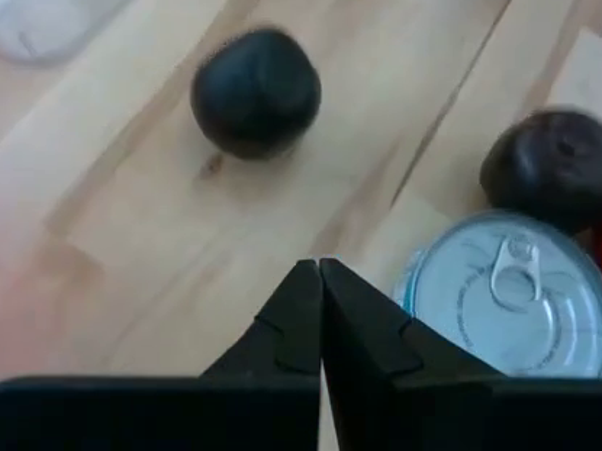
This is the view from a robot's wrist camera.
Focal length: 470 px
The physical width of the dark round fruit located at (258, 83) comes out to 5.4 centimetres.
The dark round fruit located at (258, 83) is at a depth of 18.8 centimetres.
